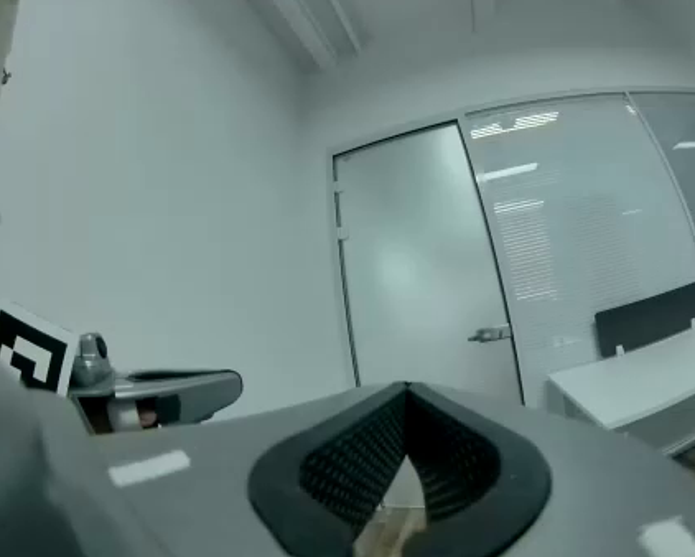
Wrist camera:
Question: I want to know how far the distant door located at (x=414, y=261) is from the camera.
Answer: Close to 1.3 metres.

Question: I want to know how far the point at (x=549, y=91) is from the camera.
Answer: Close to 1.0 metres.

Question: I want to know how far the point at (x=297, y=187) is from the camera.
Answer: Close to 1.7 metres.

Question: I want to know how far the point at (x=519, y=53) is from the camera.
Answer: Close to 1.1 metres.

